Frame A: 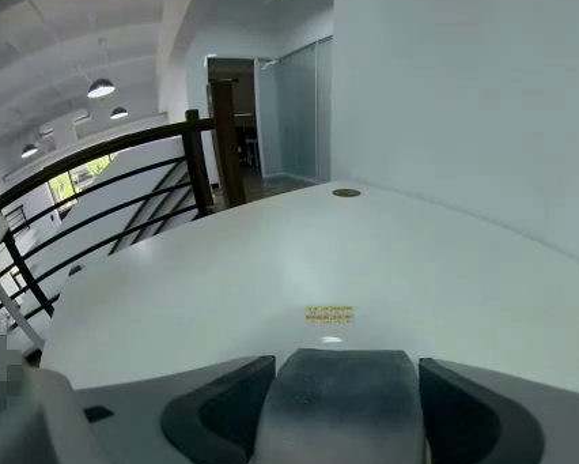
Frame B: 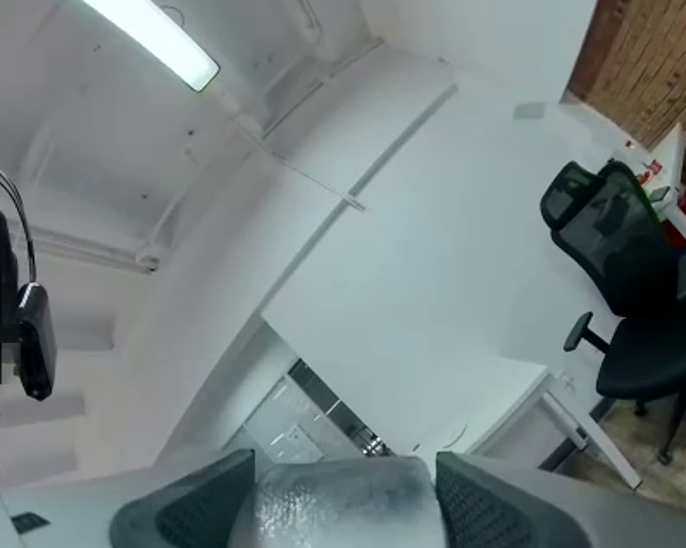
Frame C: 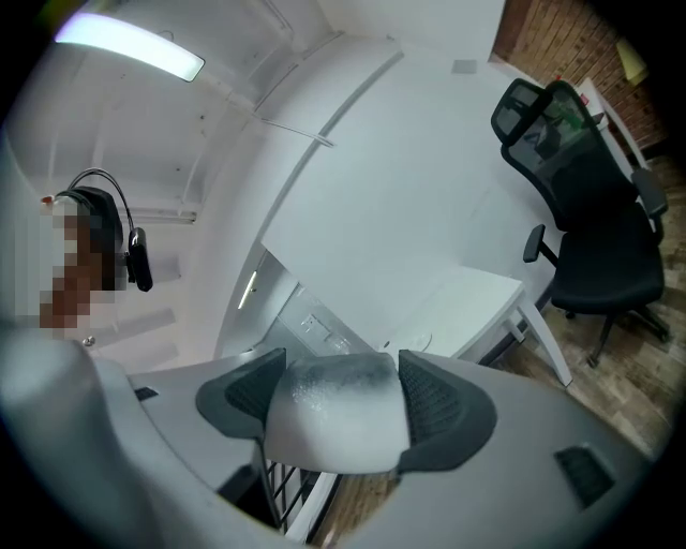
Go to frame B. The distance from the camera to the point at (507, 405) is 82.1 cm.
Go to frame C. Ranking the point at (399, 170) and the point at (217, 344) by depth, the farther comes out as the point at (217, 344).
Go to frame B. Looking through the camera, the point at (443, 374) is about 145.3 cm away.
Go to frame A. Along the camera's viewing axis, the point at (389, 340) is 13.8 cm out.
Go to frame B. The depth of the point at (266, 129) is 227.8 cm.
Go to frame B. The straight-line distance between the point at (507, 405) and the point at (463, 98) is 219.6 cm.
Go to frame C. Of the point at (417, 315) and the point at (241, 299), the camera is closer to the point at (417, 315).
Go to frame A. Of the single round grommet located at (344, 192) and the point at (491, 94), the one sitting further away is the single round grommet located at (344, 192).
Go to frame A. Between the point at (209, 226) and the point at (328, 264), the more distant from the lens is the point at (209, 226).
